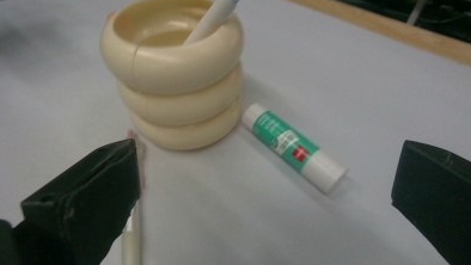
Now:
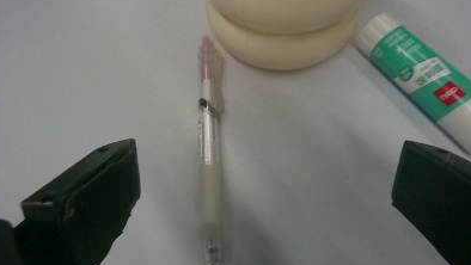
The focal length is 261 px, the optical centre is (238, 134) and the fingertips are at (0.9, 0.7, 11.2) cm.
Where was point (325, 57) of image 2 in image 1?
[220, 137]
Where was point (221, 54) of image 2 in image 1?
[143, 142]
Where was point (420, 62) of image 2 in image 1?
[280, 134]
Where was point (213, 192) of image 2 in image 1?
[133, 254]
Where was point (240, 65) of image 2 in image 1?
[159, 149]
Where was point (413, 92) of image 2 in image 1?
[282, 154]
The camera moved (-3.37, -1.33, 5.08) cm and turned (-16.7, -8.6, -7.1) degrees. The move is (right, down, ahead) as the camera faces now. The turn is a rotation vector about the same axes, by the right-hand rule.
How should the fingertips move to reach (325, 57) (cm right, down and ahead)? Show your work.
Match in image 1: (220, 137)
Lens distortion: small
Without the rotation = (220, 137) rotated by (16.7, 8.6, 7.1) degrees = (264, 59)
Parallax in x = 264 − 325 = -61 px
Pixels from centre = 264 − 238 = 26 px
Depth = (focal length × move right − pixels from centre × move ahead) / parallax = (261 × (-3.37) − 26 × 5.08) / (-61) = (-879.57 − 132.08) / (-61) = -1011.65 / (-61) = 16.6 cm
Right of the camera = (x − centre x) × depth / focal length = (325 − 238) × 16.6 / 261 = 5.5 cm
Down from the camera = (y − centre y) × depth / focal length = (57 − 134) × 16.6 / 261 = -4.9 cm
Offset = (right, down, depth) − fingertips = (5.5, -4.9, 16.6) − (0.9, 0.7, 11.2) = (4.6, -5.6, 5.4) cm
Would the fingertips close on that exact spot? no
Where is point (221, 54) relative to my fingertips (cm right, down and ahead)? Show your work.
Match in image 1: (143, 142)
Lens distortion: small
Without the rotation = (143, 142) rotated by (16.7, 8.6, 7.1) degrees = (187, 56)
Parallax in x = 187 − 221 = -34 px
Pixels from centre = 187 − 238 = -51 px
Depth = (focal length × move right − pixels from centre × move ahead) / parallax = (261 × (-3.37) − (-51) × 5.08) / (-34) = (-879.57 − (-259.08)) / (-34) = -620.49 / (-34) = 18.2 cm
Right of the camera = (x − centre x) × depth / focal length = (221 − 238) × 18.2 / 261 = -1.2 cm
Down from the camera = (y − centre y) × depth / focal length = (54 − 134) × 18.2 / 261 = -5.6 cm
Offset = (right, down, depth) − fingertips = (-1.2, -5.6, 18.2) − (0.9, 0.7, 11.2) = (-2.1, -6.3, 7.0) cm
Would the fingertips close on that exact spot? no
